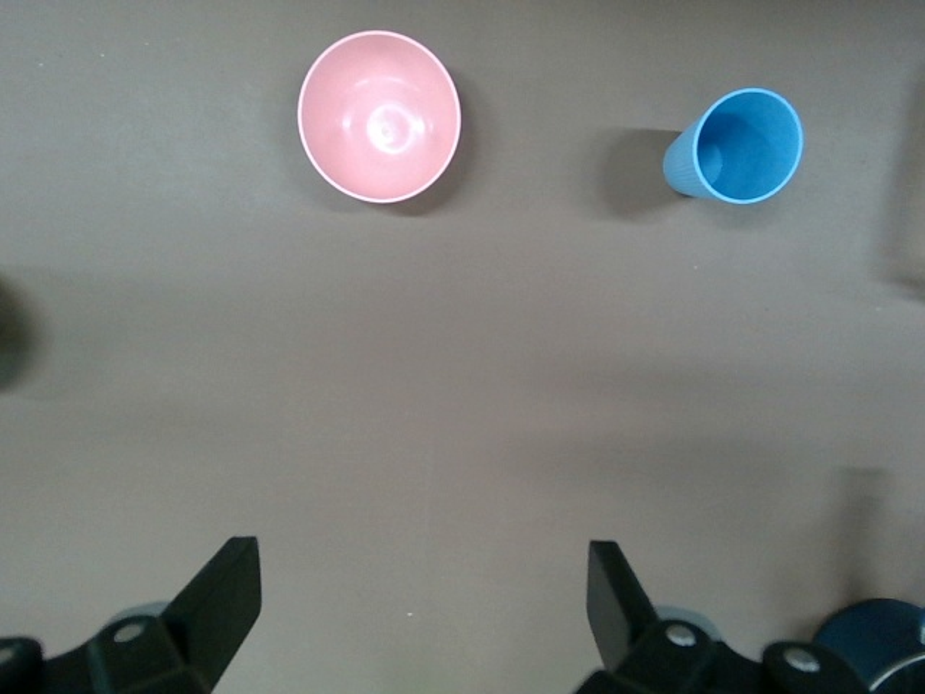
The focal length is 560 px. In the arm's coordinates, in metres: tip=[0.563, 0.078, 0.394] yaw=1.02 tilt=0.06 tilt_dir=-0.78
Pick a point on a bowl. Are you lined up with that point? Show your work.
Bowl: pixel (380, 119)
Going straight down, the gripper lands at: (456, 340)
Offset right in the picture ≈ -0.063 m
Offset up in the picture ≈ 0.206 m
Picture right, in the arm's axes = (cos(yaw), sin(yaw)) = (cos(1.02), sin(1.02)) = (0.523, 0.852)
Picture up, in the arm's axes = (-sin(yaw), cos(yaw)) = (-0.852, 0.523)
Move = offset right × picture right + offset up × picture up = -0.063 × (0.523, 0.852) + 0.206 × (-0.852, 0.523) = (-0.208, 0.054) m
New position = tip + move = (0.563, 0.078) + (-0.208, 0.054) = (0.355, 0.132) m
Length of the move = √((-0.208)² + 0.054²) = 0.215 m
Lined up (within 0.02 m)? 0.215 ≥ 0.02, so no
